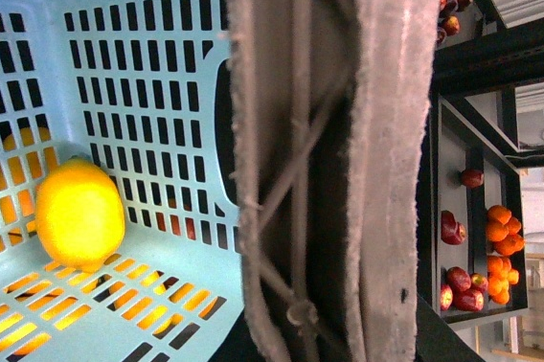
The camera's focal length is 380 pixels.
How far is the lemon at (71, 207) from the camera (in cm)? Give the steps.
True size ≈ 7.9 cm
Edges: (46, 176), (111, 255)
Size in pixels = √((111 − 46)² + (255 − 176)²) = 102 px
Distance = focal length × true size ÷ size in pixels = 380 × 7.9 ÷ 102 = 29.4 cm
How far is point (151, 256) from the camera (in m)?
0.321
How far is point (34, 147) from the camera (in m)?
0.298
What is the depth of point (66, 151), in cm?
32.1
